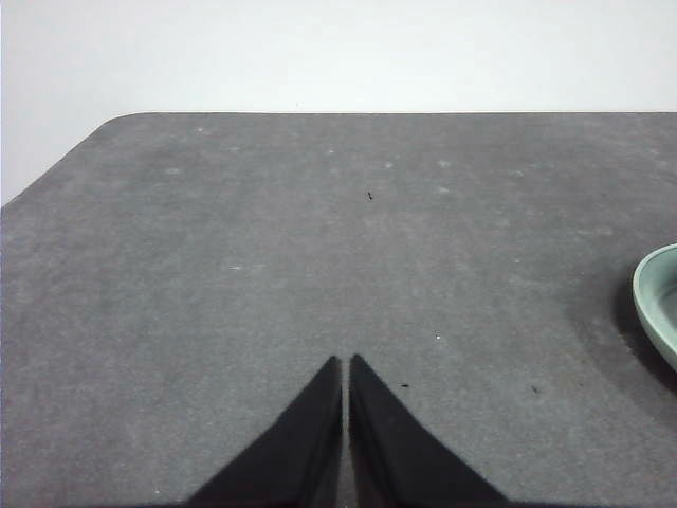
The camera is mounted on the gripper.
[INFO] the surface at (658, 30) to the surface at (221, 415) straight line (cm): 74.5
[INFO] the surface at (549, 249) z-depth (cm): 39.4
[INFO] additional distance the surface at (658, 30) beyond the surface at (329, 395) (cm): 55.5
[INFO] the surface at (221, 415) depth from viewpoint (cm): 25.1
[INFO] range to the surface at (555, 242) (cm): 40.3
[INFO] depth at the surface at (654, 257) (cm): 32.2
